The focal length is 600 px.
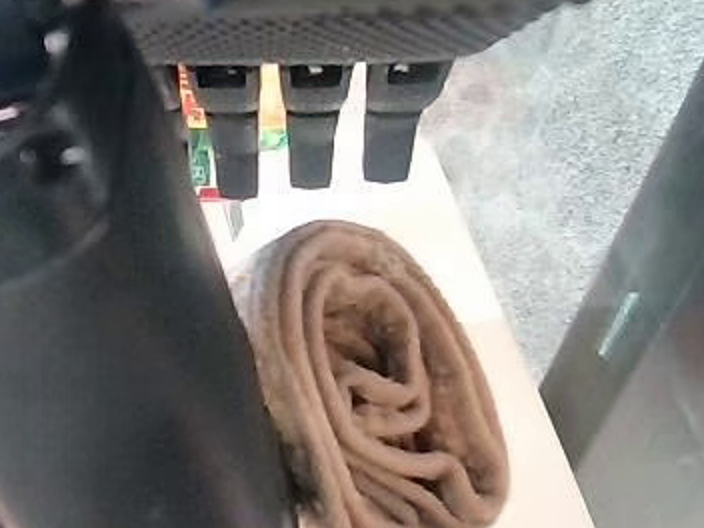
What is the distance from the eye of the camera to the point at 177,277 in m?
0.063

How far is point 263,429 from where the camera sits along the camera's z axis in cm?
9.0

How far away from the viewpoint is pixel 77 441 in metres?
0.064

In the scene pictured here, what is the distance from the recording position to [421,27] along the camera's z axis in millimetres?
64

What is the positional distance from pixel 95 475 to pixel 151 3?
0.053m

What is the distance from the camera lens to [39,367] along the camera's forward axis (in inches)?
2.24

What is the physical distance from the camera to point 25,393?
58 mm

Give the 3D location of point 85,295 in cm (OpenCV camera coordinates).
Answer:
(-2.6, 0.3, 5.4)

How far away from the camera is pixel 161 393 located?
6.6 cm

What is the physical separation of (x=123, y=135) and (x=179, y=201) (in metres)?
0.011

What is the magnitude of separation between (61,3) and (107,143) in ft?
0.040

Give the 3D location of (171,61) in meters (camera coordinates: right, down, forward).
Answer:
(-0.024, -0.027, 0.075)

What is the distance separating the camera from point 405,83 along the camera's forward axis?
0.367ft

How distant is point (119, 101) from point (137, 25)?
11 mm

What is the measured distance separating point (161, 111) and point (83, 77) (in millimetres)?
12

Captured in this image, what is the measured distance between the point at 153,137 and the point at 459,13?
3.3 centimetres

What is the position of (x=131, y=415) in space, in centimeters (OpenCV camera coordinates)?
(-2.5, 1.7, 6.5)

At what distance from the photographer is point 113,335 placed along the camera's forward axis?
0.192 ft
